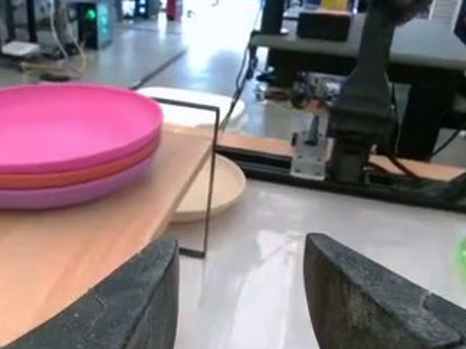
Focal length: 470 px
Prompt: Answer with one object name: which is farther from the gripper's fingertips, the purple plate at (x=55, y=197) or the magenta plate at (x=48, y=127)?
Response: the magenta plate

Prompt: If we want the gripper farther from the orange plate at (x=0, y=181), do we nudge it right or left?
Response: right

Prompt: Relative to the photo, should the magenta plate at (x=48, y=127) be pushed down or up so it arrives at the orange plate at (x=0, y=181)?
Response: down

